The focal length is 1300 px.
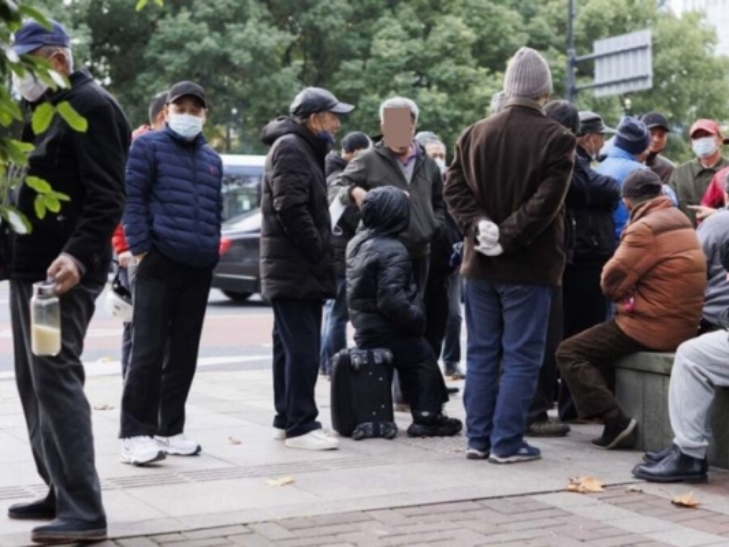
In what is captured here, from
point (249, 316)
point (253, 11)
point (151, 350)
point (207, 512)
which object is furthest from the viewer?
point (253, 11)

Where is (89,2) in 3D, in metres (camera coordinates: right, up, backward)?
(-8.00, 7.90, -38.18)

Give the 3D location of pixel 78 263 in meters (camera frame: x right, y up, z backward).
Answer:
(-1.12, 0.04, -5.13)

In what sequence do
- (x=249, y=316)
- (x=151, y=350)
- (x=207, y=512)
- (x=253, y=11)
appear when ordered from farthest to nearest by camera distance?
(x=253, y=11) → (x=249, y=316) → (x=151, y=350) → (x=207, y=512)

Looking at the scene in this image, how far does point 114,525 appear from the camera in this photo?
5450 mm

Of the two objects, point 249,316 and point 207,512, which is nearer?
point 207,512

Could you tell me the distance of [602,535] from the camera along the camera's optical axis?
535 cm

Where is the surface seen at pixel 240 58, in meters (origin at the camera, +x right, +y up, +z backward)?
(-3.56, 6.17, -37.43)

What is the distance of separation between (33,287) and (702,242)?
4002 millimetres

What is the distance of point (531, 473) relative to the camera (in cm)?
658

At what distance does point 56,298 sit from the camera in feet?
16.5

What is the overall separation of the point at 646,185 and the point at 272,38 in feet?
104

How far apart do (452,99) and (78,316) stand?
36709 millimetres

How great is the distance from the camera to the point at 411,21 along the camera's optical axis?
42.2 m

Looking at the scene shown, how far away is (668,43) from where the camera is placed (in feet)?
166

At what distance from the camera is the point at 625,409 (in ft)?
24.3

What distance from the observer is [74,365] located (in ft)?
17.2

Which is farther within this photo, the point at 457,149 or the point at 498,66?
the point at 498,66

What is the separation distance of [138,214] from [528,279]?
2.04 metres

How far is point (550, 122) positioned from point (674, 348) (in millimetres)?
1505

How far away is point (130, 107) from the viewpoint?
3915 centimetres

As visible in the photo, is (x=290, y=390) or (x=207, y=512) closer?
(x=207, y=512)

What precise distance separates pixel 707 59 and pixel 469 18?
12500mm
